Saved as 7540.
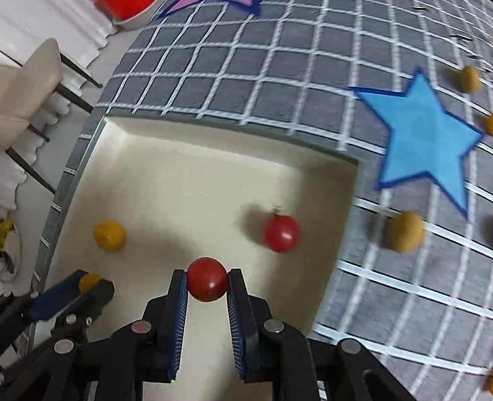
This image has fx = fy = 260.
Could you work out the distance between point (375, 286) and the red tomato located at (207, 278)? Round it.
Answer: about 11 centimetres
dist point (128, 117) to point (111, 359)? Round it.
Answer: about 18 centimetres
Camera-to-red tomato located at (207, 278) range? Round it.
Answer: about 11 centimetres
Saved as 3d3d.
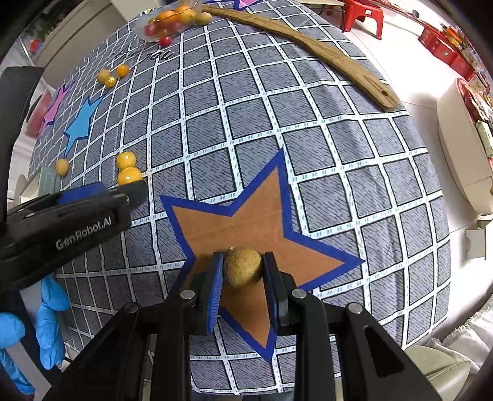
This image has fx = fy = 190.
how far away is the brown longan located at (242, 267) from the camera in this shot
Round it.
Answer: about 11 centimetres
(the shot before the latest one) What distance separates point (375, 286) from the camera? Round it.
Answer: about 14 centimetres
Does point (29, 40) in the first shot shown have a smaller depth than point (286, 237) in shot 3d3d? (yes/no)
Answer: no
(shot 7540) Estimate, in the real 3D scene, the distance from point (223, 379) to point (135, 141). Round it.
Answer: about 21 centimetres
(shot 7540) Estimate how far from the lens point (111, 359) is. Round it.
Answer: about 5 centimetres
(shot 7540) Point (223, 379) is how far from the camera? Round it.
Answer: about 14 centimetres
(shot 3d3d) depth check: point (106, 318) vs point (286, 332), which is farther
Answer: point (106, 318)
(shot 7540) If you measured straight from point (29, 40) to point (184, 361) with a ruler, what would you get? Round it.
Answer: about 152 centimetres
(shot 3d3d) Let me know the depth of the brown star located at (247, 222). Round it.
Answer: about 13 centimetres
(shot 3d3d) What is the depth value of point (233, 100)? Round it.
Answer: about 15 centimetres
